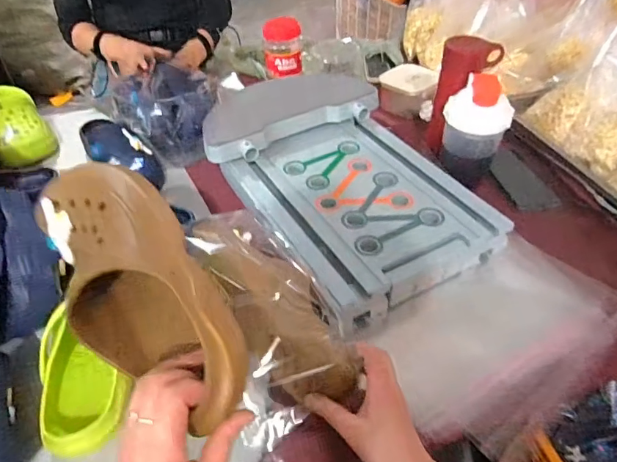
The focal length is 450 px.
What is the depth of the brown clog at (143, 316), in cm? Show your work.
Edge pixels: (59, 172), (221, 424)
Actual span: about 25.5 cm
Span in the image = sqrt((221 - 59)^2 + (424 - 172)^2) = 300 px
Depth = focal length * actual span / span in the image = 450 * 25.5 / 300 = 38.2 cm
